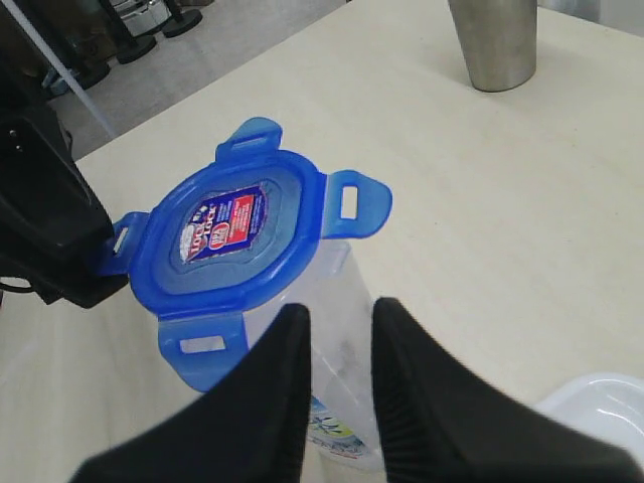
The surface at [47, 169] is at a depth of 20 cm.
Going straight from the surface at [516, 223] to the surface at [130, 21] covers 319 cm.
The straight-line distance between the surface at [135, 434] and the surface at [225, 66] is 242 cm.
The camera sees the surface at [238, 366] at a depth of 8 cm.
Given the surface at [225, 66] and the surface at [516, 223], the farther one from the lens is the surface at [225, 66].
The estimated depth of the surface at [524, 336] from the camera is 31 cm.
